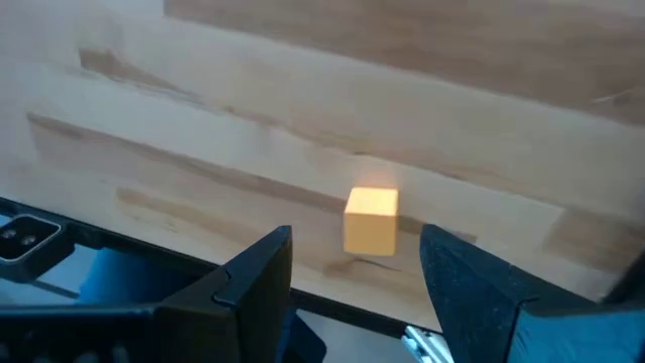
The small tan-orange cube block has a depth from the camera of 19.8 centimetres.
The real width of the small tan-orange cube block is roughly 3.0 centimetres.
